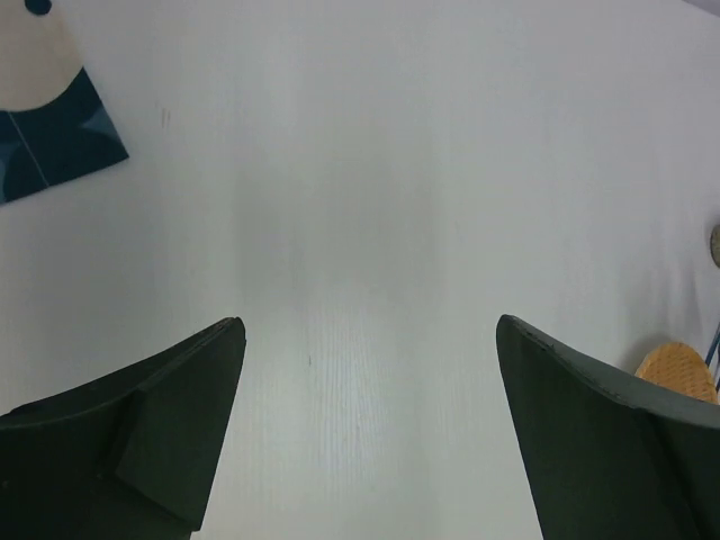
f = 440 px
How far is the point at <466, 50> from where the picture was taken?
Estimated at 40.9 cm.

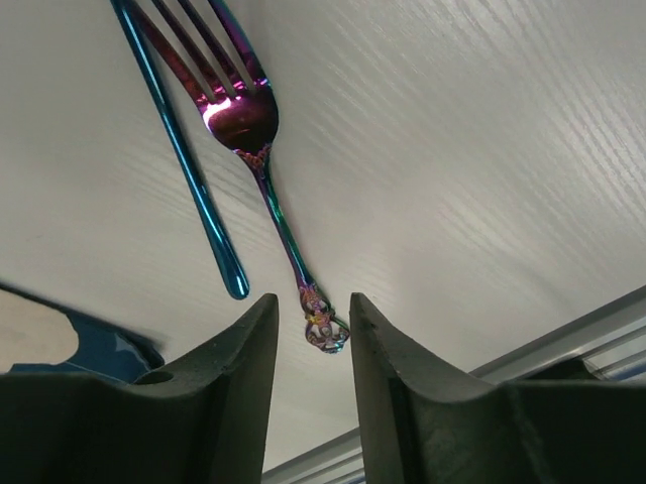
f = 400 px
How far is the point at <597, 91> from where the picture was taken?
Estimated at 13.9 cm.

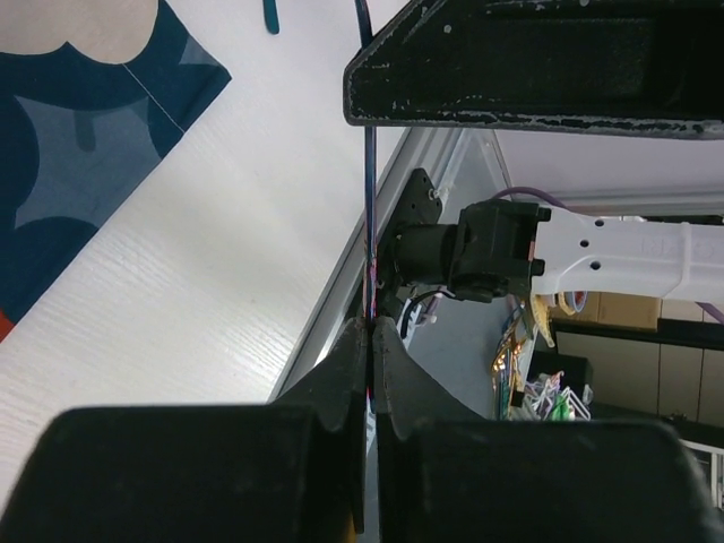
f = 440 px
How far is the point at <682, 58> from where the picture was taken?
Estimated at 8.7 cm.

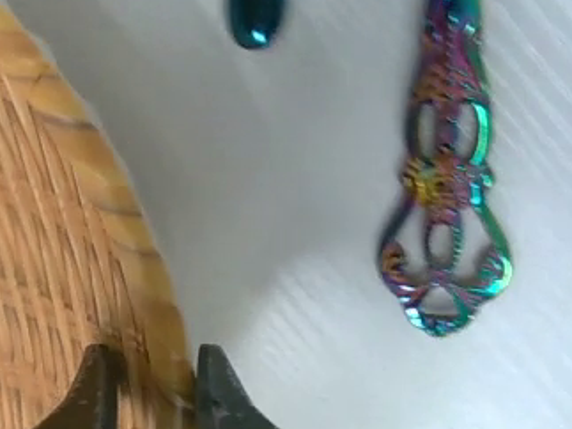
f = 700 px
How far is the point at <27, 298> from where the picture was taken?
Estimated at 16.0 cm.

